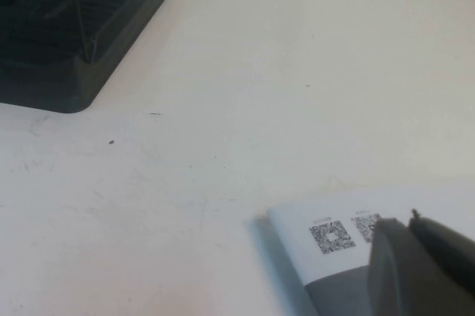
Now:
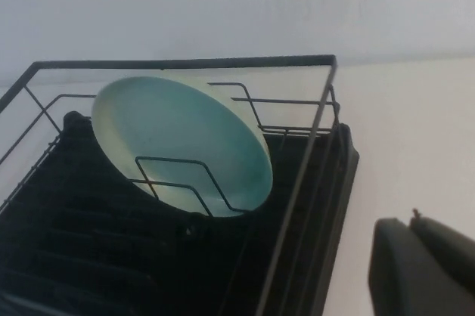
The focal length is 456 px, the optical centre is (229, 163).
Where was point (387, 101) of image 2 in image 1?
out of view
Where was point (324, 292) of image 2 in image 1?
[128, 43]
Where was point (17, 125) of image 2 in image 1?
out of view
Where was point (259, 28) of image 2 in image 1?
out of view
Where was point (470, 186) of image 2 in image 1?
[261, 9]
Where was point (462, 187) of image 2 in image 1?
[255, 9]
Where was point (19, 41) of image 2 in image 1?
out of view
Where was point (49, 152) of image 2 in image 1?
out of view
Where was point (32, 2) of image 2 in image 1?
out of view
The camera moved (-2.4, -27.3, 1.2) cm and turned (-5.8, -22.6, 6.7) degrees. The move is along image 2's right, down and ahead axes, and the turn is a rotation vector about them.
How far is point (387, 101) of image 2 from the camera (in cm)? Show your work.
Match in image 1: out of view, so can't triangulate
Estimated depth ~ 57.2 cm
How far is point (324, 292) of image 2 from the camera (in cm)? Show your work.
Match in image 1: (128, 43)
Lens distortion: small
Corrected for the turn = (128, 43) rotated by (5.8, 22.6, -6.7) degrees = (293, -4)
Shift in y = -4 - 292 = -296 px
Pixels from centre = -4 - 163 = -167 px
Depth = (focal length * move down - pixels from centre * move ahead) / shift = (456 * (-27.3) - (-167) * 1.2) / (-296) = (-12448.8 - (-200.4)) / (-296) = -12248.4 / (-296) = 41.4 cm
